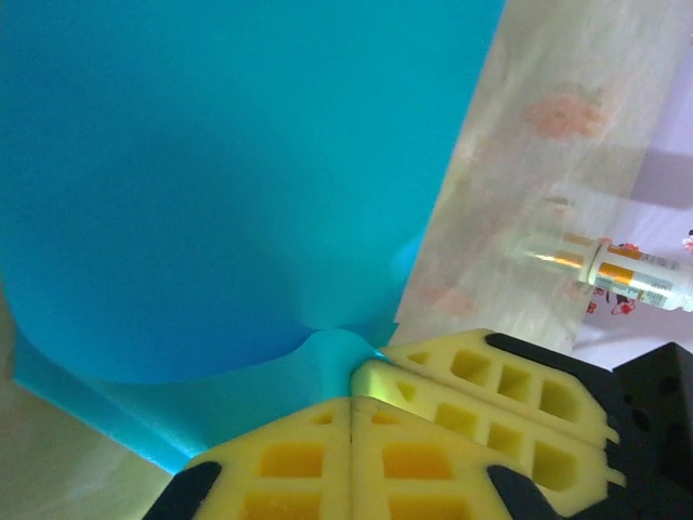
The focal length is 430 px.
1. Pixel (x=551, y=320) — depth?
Around 381 mm.
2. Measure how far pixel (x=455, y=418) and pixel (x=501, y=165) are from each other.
Around 103 mm.
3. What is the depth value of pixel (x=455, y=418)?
Around 107 mm.
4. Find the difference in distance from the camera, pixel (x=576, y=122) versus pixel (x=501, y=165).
Around 65 mm.
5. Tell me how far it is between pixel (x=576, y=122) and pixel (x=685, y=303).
Around 312 mm.
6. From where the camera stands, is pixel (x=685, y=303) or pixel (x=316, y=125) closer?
Pixel (x=316, y=125).
